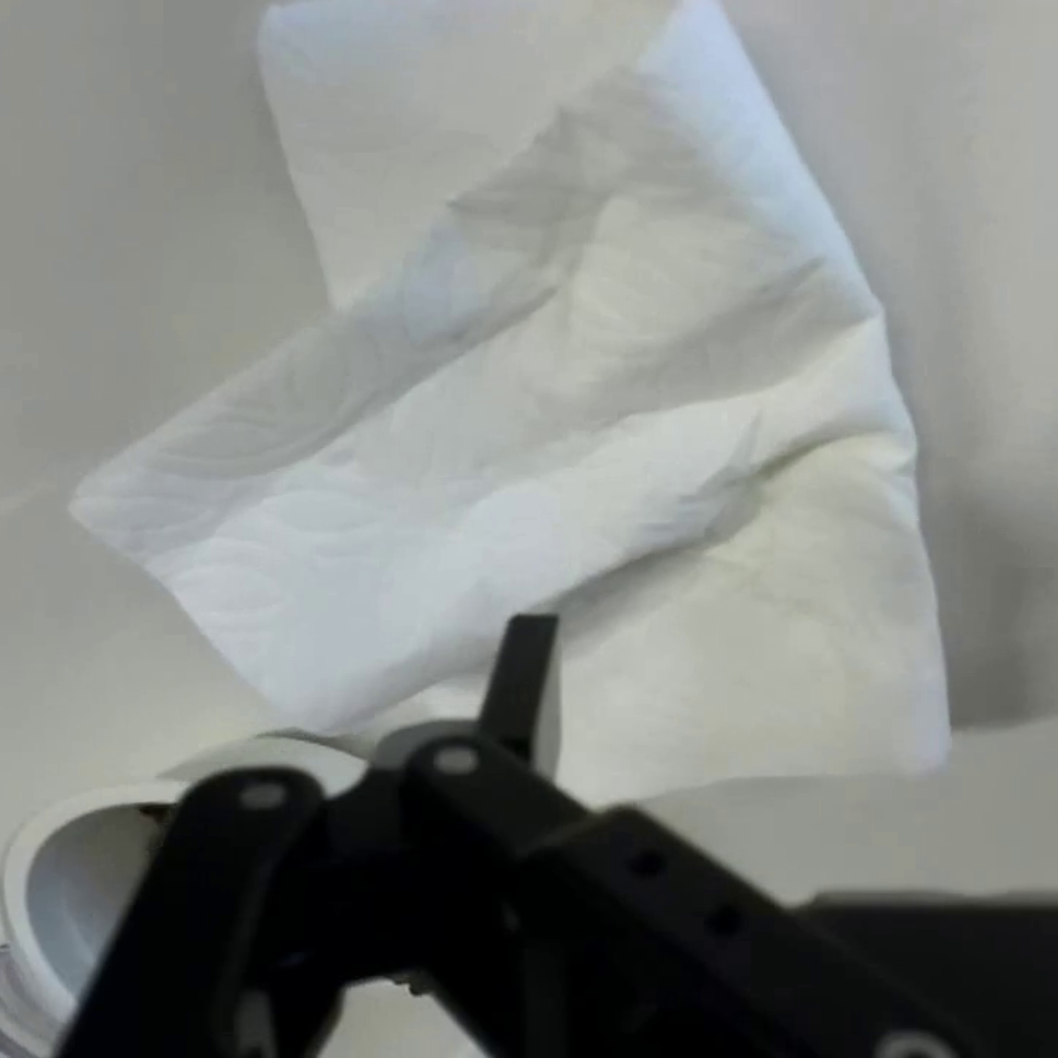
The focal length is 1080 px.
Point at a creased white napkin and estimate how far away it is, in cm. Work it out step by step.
Position in the image: (584, 428)
Opposite edges: (202, 400), (900, 400)
Apparent size = 900 - 202 = 698 px
Physical size ≈ 13.8 cm
Depth = focal length · physical size / apparent size = 1080 · 13.8 / 698 = 21.4 cm
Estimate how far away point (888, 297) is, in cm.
22.5
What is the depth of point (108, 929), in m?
0.35
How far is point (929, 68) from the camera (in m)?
0.20
